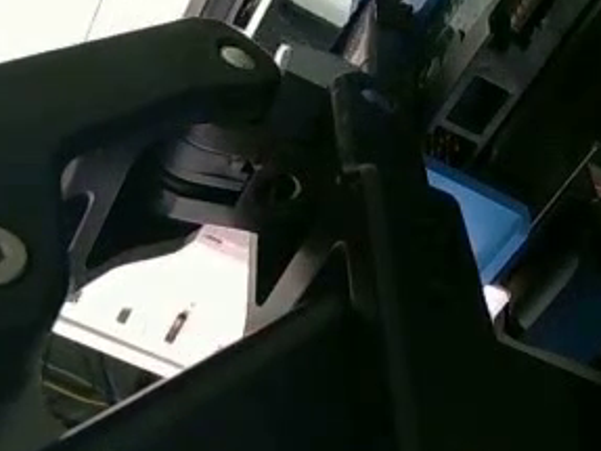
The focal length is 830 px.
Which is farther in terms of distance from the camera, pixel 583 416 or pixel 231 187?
pixel 231 187

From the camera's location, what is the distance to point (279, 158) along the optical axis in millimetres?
117

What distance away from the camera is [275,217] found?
0.384 ft

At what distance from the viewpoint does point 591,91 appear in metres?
0.12

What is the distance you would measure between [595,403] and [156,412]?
0.152 feet

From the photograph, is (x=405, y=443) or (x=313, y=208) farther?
(x=313, y=208)

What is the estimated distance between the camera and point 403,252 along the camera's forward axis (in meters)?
0.09

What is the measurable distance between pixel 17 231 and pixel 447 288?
4.2 cm

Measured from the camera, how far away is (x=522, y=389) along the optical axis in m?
0.09

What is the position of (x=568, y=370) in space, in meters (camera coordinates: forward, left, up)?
(0.092, -0.030, -0.016)

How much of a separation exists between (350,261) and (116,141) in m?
0.03

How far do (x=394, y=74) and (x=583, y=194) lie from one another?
0.04m

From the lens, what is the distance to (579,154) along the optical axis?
125 millimetres

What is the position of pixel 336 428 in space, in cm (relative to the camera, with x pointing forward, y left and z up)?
(7.7, -0.3, -1.8)

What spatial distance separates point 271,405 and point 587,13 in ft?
0.24

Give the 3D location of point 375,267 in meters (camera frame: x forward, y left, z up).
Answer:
(0.086, -0.008, -0.004)

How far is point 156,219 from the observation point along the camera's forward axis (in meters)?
0.11

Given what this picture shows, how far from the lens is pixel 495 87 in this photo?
0.12 meters

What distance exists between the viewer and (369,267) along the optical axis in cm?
8.8

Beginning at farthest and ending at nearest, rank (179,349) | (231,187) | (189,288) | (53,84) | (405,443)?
(179,349) > (189,288) > (231,187) > (53,84) > (405,443)

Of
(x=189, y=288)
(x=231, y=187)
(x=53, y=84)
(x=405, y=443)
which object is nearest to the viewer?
(x=405, y=443)

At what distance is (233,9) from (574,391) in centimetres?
25.2

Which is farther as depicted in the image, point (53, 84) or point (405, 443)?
point (53, 84)
